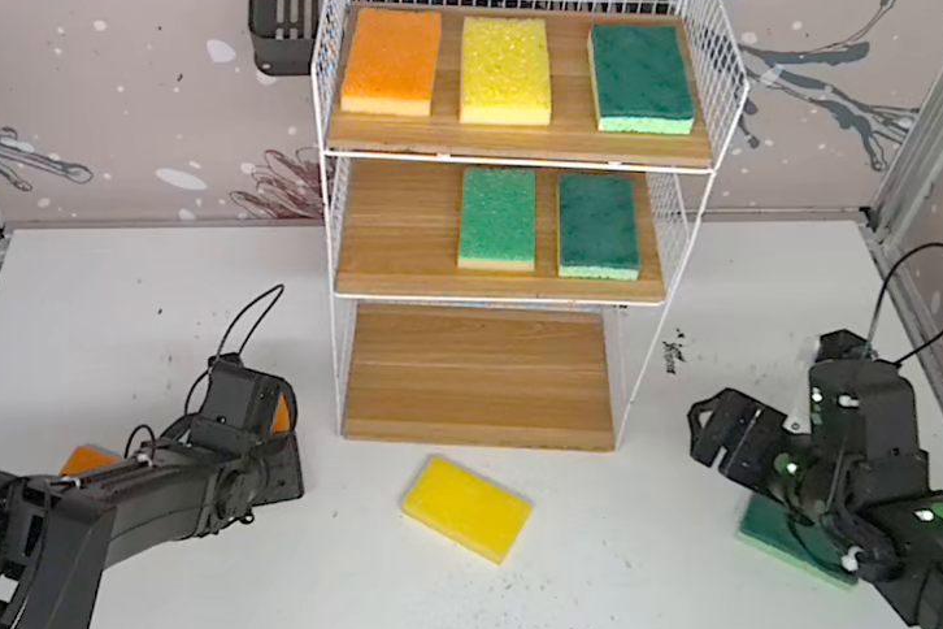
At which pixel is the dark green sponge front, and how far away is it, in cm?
(598, 217), 86.2 cm
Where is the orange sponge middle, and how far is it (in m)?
(391, 66), 0.747 m
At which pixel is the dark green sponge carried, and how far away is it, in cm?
(641, 82), 73.4 cm
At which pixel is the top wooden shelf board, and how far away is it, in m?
(572, 128), 0.727 m
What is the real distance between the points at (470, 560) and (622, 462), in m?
0.201
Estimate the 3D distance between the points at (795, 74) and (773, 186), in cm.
16.2
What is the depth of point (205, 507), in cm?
68.9
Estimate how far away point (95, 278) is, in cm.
117.8
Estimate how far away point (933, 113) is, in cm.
113.3
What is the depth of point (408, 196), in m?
0.921
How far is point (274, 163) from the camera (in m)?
1.218
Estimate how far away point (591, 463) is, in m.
1.002
